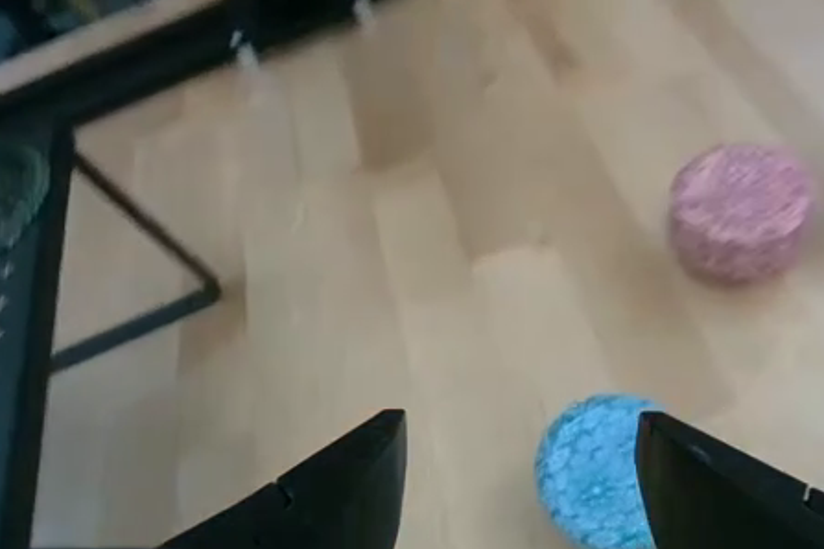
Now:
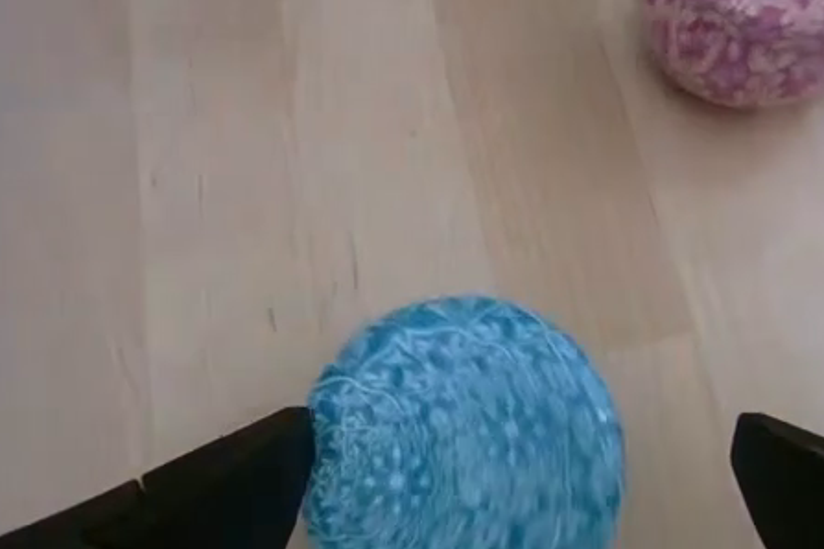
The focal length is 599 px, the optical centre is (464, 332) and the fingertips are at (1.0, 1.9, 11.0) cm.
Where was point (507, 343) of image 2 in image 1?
[629, 416]
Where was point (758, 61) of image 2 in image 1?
[738, 259]
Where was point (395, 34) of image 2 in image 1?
[536, 270]
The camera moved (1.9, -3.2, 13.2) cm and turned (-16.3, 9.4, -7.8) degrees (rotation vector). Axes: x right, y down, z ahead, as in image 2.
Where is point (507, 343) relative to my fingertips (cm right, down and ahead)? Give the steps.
Same point in image 1: (629, 416)
Lens distortion: small
Without the rotation = (629, 416) rotated by (16.3, -9.4, 7.8) degrees = (525, 259)
Parallax in y = 259 - 343 = -84 px
Pixels from centre = 259 - 332 = -73 px
Depth = (focal length * move down - pixels from centre * move ahead) / parallax = (599 * (-3.2) - (-73) * 13.2) / (-84) = (-1916.8 - (-963.6)) / (-84) = -953.2 / (-84) = 11.3 cm
Right of the camera = (x - centre x) * depth / focal length = (507 - 464) * 11.3 / 599 = 0.8 cm
Down from the camera = (y - centre y) * depth / focal length = (343 - 332) * 11.3 / 599 = 0.2 cm
From the fingertips = (right, down, depth) - fingertips = (0.8, 0.2, 11.3) - (1.0, 1.9, 11.0) = (-0.2, -1.7, 0.3) cm
Would closing now pinch that exact spot? maybe
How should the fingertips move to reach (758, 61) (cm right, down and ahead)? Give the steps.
Same point in image 1: (738, 259)
Lens distortion: small
Without the rotation = (738, 259) rotated by (16.3, -9.4, 7.8) degrees = (659, 119)
Parallax in x = 659 - 758 = -99 px
Pixels from centre = 659 - 464 = 195 px
Depth = (focal length * move right - pixels from centre * move ahead) / parallax = (599 * 1.9 - 195 * 13.2) / (-99) = (1138.1 - 2574) / (-99) = -1435.9 / (-99) = 14.5 cm
Right of the camera ≈ 7.2 cm
Down from the camera ≈ -6.6 cm
From the fingertips = (right, down, depth) - fingertips = (7.2, -6.6, 14.5) - (1.0, 1.9, 11.0) = (6.2, -8.5, 3.5) cm
Would closing now pinch that exact spot? no
